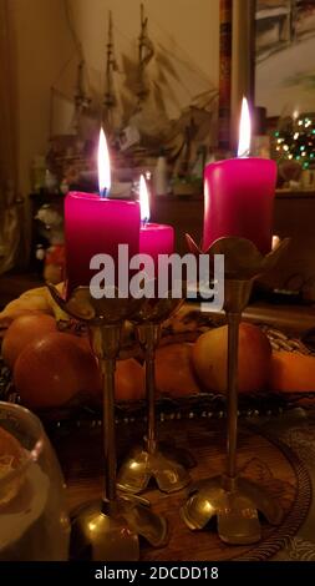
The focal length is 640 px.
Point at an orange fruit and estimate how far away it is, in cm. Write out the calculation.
Pixel: (55, 370)
Edge pixels: (15, 384), (94, 357)
Size in the image = √((94 − 15)² + (384 − 357)²) = 83 px
Actual size ≈ 6.9 cm
Distance from the camera = focal length × actual size ÷ size in the image = 640 × 6.9 ÷ 83 = 53.2 cm
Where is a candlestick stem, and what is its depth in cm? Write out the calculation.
Pixel: (111, 510)
Edge pixels: (89, 288), (118, 560)
Size in the image = √((118 − 89)² + (560 − 288)²) = 274 px
Actual size ≈ 18.0 cm
Distance from the camera = focal length × actual size ÷ size in the image = 640 × 18.0 ÷ 274 = 42.0 cm
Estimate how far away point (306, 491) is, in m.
0.487
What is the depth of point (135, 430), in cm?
59.4
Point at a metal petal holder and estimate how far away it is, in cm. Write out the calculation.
Pixel: (232, 486)
Edge pixels: (229, 541), (239, 240)
Size in the image = √((239 − 229)² + (541 − 240)²) = 301 px
Actual size ≈ 21.1 cm
Distance from the camera = focal length × actual size ÷ size in the image = 640 × 21.1 ÷ 301 = 44.9 cm
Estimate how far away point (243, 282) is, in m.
0.436
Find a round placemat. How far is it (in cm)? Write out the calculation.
Pixel: (209, 461)
Edge pixels: (60, 459), (309, 504)
Size in the image = √((309 − 60)² + (504 − 459)²) = 253 px
Actual size ≈ 20.5 cm
Distance from the camera = focal length × actual size ÷ size in the image = 640 × 20.5 ÷ 253 = 51.9 cm
